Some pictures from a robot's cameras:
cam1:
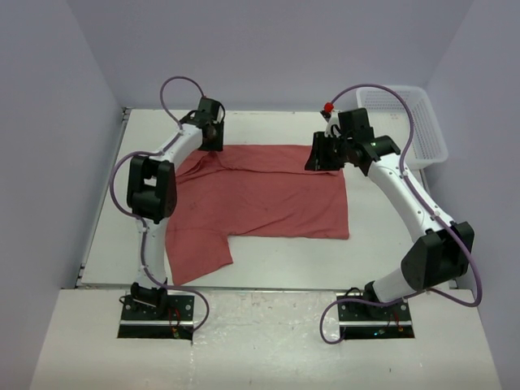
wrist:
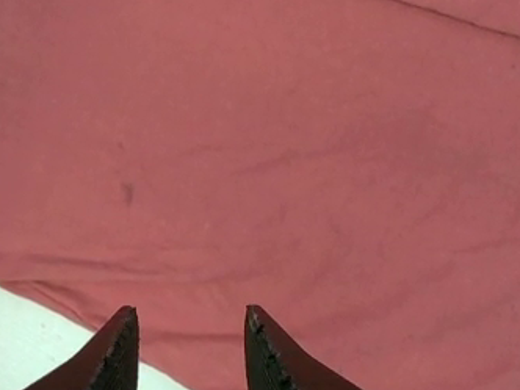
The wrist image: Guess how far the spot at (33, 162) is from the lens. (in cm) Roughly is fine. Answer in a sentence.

The estimated depth of the spot at (33, 162) from the camera is 38 cm.

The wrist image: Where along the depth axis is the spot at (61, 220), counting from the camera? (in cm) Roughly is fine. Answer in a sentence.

Seen from the camera, the spot at (61, 220) lies at a depth of 38 cm.

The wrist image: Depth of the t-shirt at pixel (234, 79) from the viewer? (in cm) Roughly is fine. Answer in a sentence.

The estimated depth of the t-shirt at pixel (234, 79) from the camera is 34 cm.

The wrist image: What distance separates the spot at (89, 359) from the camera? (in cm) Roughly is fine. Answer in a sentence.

In camera coordinates, the spot at (89, 359) has a depth of 10 cm.

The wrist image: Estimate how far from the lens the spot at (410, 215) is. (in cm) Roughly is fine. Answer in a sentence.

The estimated depth of the spot at (410, 215) from the camera is 32 cm.

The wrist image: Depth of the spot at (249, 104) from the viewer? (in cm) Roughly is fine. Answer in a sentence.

From the look of it, the spot at (249, 104) is 34 cm from the camera.

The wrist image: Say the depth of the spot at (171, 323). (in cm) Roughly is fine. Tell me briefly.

The spot at (171, 323) sits 37 cm from the camera.

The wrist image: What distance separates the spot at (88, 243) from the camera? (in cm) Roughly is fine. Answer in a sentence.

The photo places the spot at (88, 243) at a depth of 38 cm.

